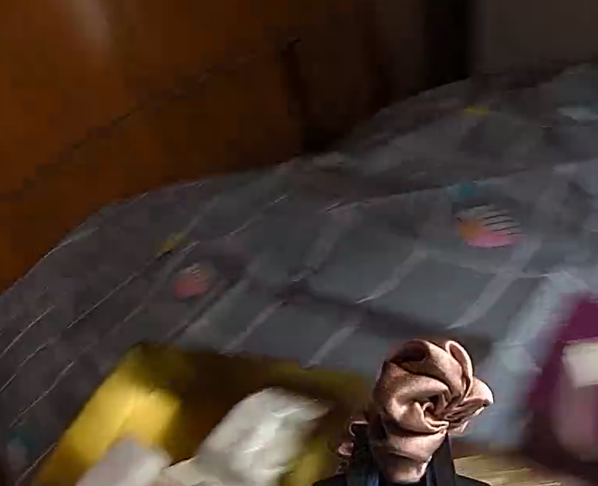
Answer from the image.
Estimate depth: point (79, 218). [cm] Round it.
99 cm
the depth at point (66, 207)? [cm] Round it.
97 cm
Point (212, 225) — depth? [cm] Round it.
76 cm
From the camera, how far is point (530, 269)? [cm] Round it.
44 cm
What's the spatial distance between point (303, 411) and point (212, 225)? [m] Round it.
0.45 m
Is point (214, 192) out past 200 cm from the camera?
no
